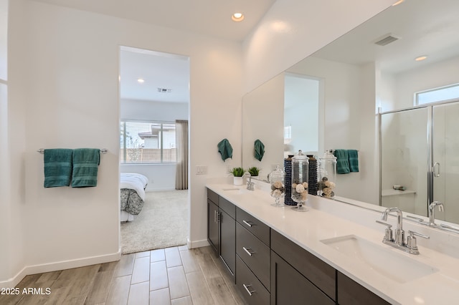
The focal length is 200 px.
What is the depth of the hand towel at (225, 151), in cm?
284.6
